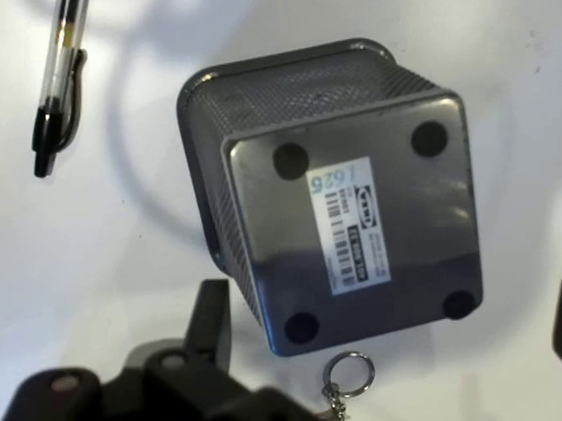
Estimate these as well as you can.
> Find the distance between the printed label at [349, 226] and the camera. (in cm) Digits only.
17.1
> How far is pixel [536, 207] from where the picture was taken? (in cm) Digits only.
30.0
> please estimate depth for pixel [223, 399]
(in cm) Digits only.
9.9
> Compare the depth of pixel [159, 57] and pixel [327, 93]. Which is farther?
pixel [159, 57]
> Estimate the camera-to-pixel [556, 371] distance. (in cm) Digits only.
32.9
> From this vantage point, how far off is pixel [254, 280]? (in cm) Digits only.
17.2
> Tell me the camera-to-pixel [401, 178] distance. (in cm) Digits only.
16.9
